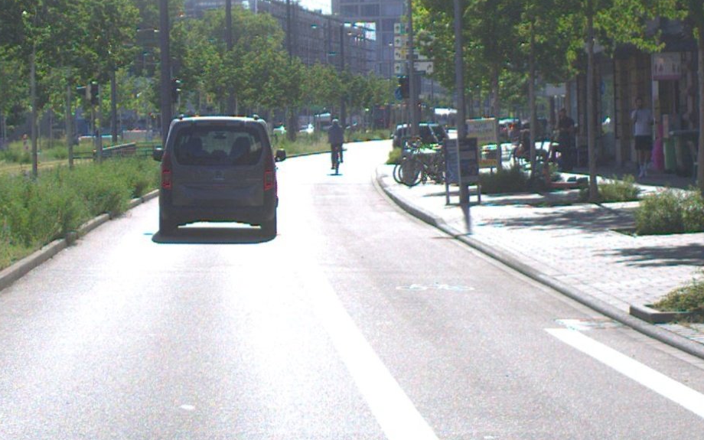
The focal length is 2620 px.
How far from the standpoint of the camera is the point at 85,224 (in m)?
35.7

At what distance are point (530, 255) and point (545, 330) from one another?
10.9m

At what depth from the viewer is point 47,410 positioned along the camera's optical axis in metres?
14.3

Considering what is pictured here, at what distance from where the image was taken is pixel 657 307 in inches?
884

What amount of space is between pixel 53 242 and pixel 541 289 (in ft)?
27.9

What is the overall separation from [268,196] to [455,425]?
81.6 feet

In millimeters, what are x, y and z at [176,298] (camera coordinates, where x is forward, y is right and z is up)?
(23940, -1602, -714)

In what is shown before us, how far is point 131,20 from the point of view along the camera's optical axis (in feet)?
187

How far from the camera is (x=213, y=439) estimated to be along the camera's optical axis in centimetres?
1312

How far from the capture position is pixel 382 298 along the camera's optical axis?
2435 cm

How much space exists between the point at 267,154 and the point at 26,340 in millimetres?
19848

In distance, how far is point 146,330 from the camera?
2002 cm

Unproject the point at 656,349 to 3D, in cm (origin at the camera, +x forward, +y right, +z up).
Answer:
(1898, 219, -92)

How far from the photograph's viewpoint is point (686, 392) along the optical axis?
51.7ft

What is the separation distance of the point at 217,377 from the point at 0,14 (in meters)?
21.9

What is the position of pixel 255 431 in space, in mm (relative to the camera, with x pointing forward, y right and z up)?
(13474, -492, -1080)

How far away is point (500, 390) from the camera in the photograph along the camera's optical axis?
621 inches
